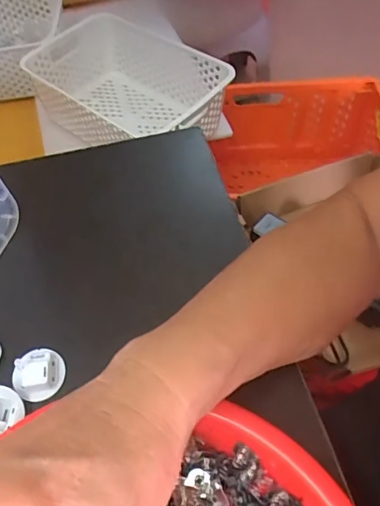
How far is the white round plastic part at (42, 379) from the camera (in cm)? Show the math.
Edge pixels: (38, 348), (38, 403)
True size ~ 3.4 cm
Size in the image = 403 - 348 = 55 px
Focal length ~ 450 px
Distance = focal length * true size / size in the image = 450 * 3.4 / 55 = 27.8 cm
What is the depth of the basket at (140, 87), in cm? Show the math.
Edge pixels: (30, 51), (216, 130)
True size ~ 33.7 cm
Size in the image = sqrt((216 - 30)**2 + (130 - 51)**2) = 202 px
Distance = focal length * true size / size in the image = 450 * 33.7 / 202 = 75.1 cm
